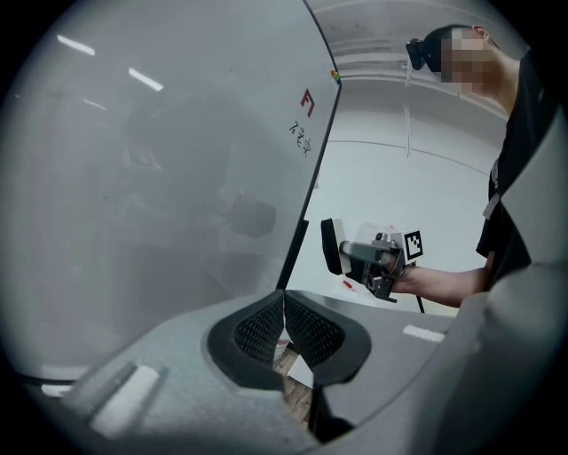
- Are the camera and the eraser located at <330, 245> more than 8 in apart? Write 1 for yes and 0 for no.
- 1
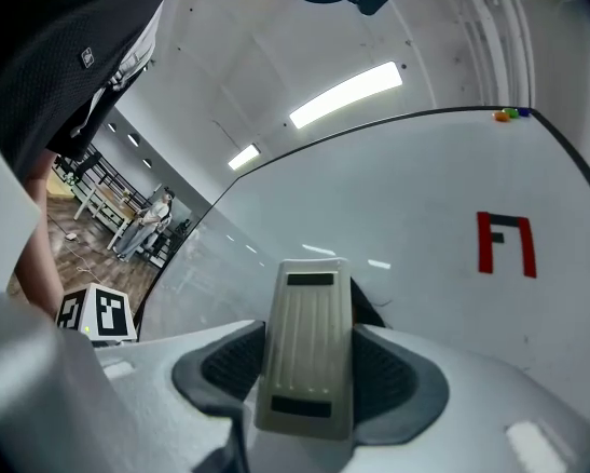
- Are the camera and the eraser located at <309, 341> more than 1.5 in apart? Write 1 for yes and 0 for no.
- 1
